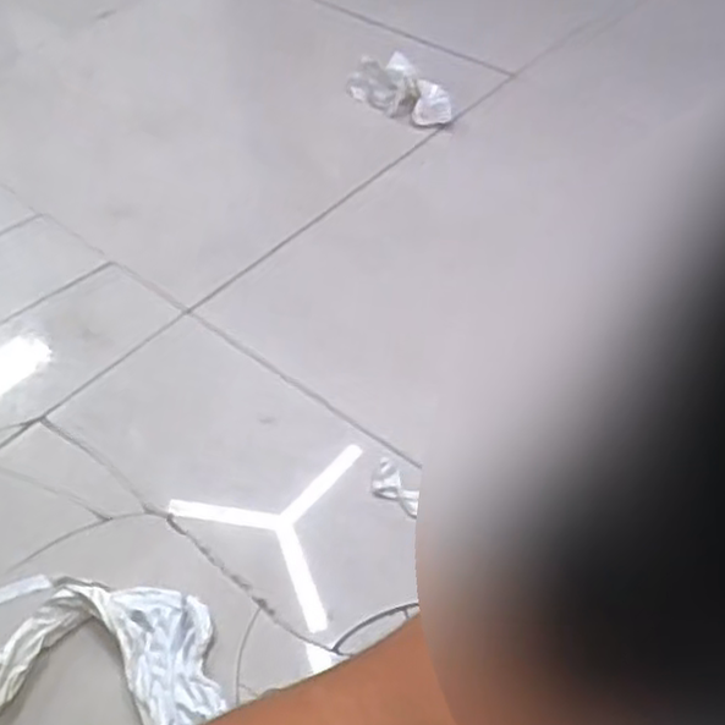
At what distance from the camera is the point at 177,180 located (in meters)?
1.224

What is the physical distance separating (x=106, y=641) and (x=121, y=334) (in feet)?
1.139

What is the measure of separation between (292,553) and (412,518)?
0.103m

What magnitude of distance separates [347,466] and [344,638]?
0.479ft

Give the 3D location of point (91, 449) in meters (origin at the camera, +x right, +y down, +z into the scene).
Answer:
(-0.247, 0.079, 0.774)

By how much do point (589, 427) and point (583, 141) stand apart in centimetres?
51.3

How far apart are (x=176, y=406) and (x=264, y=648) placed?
250mm

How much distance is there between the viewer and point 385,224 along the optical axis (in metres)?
1.002

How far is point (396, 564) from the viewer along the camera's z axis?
70.2 cm

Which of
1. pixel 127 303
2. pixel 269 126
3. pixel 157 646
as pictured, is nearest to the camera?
pixel 157 646

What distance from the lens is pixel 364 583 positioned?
692 millimetres

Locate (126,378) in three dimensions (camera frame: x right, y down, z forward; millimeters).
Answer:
(-228, 15, 822)

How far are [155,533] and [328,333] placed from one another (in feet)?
0.906

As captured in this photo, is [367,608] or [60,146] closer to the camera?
[367,608]

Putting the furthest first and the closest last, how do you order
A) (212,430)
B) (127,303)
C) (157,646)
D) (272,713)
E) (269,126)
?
1. (269,126)
2. (127,303)
3. (212,430)
4. (157,646)
5. (272,713)

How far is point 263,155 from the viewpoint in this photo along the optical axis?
1.170 metres

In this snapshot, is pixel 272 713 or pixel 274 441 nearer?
pixel 272 713

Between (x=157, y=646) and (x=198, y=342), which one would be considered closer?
(x=157, y=646)

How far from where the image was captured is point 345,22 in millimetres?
1410

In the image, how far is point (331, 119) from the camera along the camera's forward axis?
1152 millimetres

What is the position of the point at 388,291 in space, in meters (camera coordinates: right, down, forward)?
(0.029, -0.079, 0.964)

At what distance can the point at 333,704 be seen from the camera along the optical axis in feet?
0.834

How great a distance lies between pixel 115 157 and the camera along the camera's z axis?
1206mm
